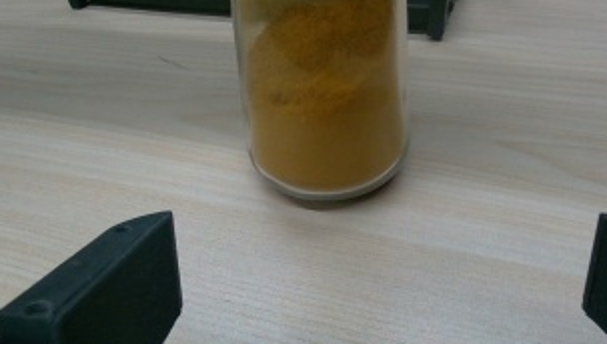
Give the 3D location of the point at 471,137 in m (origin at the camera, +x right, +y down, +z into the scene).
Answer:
(0.108, -0.023, 0.273)

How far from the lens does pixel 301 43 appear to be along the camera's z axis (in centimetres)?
19.1

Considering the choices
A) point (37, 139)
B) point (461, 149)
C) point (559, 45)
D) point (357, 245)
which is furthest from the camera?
point (559, 45)

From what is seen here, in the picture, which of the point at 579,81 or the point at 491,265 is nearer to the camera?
the point at 491,265

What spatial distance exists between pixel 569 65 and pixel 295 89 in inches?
10.15

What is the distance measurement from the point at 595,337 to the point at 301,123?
15.7 cm

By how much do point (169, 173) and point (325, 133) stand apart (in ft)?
0.361

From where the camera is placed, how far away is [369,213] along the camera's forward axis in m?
0.229

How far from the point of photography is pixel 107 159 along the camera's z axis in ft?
0.935

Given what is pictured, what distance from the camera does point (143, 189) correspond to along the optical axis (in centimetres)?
25.9

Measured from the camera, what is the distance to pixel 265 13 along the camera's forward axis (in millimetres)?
189

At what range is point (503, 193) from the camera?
23.2 cm

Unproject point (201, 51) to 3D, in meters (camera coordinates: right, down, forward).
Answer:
(-0.089, -0.106, 0.399)

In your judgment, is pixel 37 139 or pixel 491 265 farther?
pixel 37 139

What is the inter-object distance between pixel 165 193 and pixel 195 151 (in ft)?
0.132

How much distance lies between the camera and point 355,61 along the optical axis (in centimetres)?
19.6

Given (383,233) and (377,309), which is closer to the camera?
(377,309)

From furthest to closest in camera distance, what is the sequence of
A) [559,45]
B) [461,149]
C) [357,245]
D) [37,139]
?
[559,45], [37,139], [461,149], [357,245]

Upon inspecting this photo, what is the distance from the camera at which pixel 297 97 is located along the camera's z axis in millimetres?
204

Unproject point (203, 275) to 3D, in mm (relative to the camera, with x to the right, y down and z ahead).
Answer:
(-47, 49, 207)

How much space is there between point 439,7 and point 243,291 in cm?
29.2

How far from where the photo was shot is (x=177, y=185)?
26.0 centimetres

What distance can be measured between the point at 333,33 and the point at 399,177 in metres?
0.098
